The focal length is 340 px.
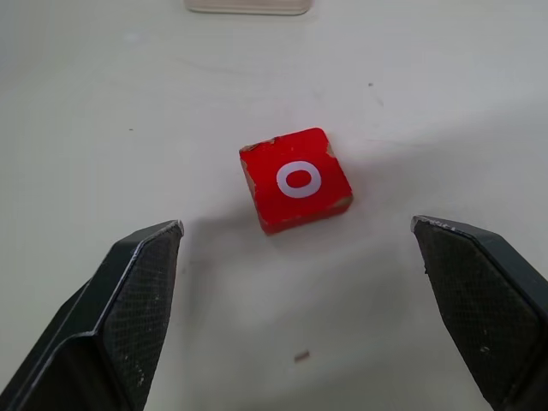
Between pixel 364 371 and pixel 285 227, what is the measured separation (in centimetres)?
4.8

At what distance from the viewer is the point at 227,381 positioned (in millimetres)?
93

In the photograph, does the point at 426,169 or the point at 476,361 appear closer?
the point at 476,361

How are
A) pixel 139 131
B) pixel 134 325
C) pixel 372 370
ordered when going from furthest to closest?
pixel 139 131 → pixel 372 370 → pixel 134 325

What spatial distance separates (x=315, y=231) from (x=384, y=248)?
0.074 feet

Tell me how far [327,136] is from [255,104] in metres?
0.031

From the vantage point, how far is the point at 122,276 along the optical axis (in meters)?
0.065

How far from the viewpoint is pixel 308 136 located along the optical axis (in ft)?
0.386

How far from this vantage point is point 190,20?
0.156 m

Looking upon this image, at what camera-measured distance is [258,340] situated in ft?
0.324

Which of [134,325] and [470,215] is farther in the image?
[470,215]

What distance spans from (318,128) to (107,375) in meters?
0.094

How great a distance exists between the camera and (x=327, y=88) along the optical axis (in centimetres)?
13.8

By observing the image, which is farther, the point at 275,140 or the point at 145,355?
the point at 275,140

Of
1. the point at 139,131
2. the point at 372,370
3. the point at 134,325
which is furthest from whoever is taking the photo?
the point at 139,131

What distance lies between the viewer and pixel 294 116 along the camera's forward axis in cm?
13.1

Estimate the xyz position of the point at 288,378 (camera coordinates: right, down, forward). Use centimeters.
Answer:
(0.5, 4.9, 9.4)

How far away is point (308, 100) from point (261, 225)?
0.057 metres

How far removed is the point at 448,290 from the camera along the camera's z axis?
8.2cm

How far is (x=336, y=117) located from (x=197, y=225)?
67mm

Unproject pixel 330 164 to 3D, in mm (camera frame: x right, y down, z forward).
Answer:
(20, -13, 113)

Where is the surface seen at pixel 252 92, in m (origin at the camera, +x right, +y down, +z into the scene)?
(-0.007, -0.046, 0.136)

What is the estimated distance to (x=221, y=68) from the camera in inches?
5.60
